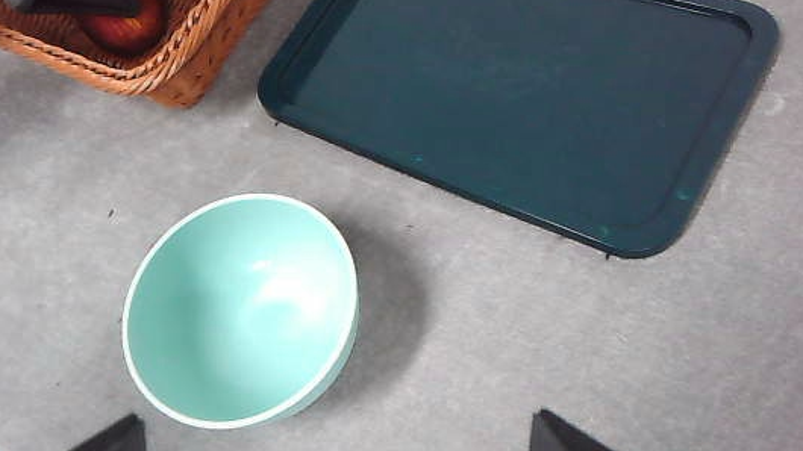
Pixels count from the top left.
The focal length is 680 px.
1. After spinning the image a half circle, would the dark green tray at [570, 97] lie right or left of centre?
left
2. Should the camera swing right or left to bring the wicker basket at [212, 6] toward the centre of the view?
left
